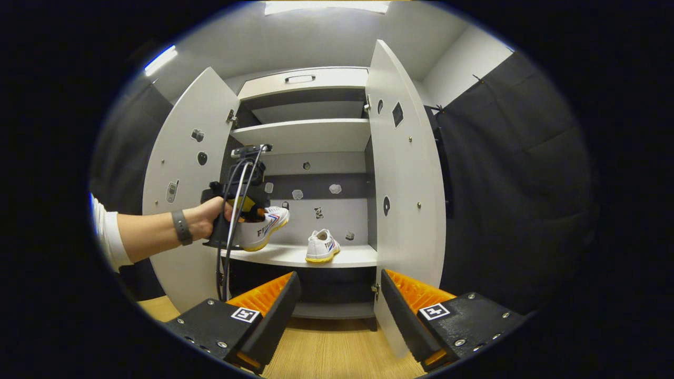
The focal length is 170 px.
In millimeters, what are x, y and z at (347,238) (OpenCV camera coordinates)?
(39, 219, 697)

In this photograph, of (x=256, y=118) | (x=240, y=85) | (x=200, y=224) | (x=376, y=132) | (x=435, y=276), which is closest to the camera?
(x=435, y=276)

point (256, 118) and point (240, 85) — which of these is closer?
point (240, 85)

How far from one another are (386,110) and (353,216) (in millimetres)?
516

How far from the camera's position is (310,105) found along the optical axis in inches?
23.61

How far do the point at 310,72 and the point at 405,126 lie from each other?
21.47 inches

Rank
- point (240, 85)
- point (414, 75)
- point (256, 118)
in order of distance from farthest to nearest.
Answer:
point (414, 75) > point (256, 118) > point (240, 85)

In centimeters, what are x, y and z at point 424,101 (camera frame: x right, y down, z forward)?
(102.2, -124.4, 153.1)

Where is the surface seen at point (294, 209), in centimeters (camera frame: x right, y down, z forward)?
(-19.2, 8.0, 71.6)

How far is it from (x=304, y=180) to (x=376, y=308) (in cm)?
62.3

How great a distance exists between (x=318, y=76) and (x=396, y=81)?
1.411 ft

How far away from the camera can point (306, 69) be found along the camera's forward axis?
0.50 metres

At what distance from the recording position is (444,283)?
75.0 centimetres

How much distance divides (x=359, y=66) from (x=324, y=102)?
0.25 m

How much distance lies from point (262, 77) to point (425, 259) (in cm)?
84.4

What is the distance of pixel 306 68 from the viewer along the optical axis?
0.50 metres

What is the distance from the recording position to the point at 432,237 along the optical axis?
0.526 ft

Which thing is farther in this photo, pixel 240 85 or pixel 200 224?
pixel 240 85

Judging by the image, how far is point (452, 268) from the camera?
751 millimetres

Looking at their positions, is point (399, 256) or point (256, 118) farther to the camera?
point (256, 118)

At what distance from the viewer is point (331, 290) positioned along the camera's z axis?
542 mm

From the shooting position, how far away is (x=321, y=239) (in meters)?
0.50

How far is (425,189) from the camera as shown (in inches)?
7.15
